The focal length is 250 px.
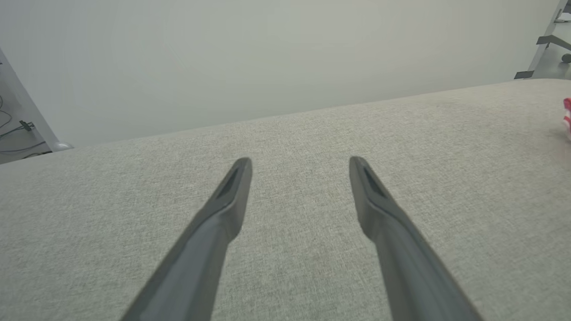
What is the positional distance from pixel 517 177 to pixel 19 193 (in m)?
0.455

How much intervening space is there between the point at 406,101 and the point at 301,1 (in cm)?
26.3

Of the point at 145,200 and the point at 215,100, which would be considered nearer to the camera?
the point at 145,200

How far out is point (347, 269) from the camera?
150mm

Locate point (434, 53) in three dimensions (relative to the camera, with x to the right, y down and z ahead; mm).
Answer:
(344, -246, 540)

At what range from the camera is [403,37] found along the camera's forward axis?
1.653ft

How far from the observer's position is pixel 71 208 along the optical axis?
0.205m

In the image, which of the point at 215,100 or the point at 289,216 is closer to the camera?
the point at 289,216

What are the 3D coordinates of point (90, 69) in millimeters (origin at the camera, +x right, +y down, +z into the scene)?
(-368, -171, 447)

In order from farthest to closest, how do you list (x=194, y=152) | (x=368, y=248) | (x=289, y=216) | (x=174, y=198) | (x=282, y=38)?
(x=282, y=38)
(x=194, y=152)
(x=174, y=198)
(x=289, y=216)
(x=368, y=248)

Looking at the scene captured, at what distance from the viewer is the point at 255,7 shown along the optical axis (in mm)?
427

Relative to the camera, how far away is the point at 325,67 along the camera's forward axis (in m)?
0.519

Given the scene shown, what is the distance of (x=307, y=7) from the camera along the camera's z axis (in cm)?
43.9

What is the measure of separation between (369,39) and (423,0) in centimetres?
12.7

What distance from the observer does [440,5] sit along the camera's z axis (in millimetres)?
473

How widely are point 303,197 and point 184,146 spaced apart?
157 mm

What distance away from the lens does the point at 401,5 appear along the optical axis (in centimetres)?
46.2
